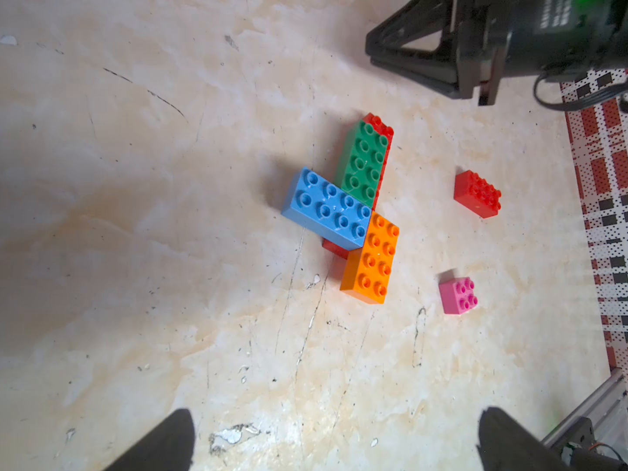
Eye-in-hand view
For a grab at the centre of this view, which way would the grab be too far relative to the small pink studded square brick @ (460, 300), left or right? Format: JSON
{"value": "left"}
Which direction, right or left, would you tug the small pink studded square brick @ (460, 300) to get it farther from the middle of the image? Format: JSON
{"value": "right"}
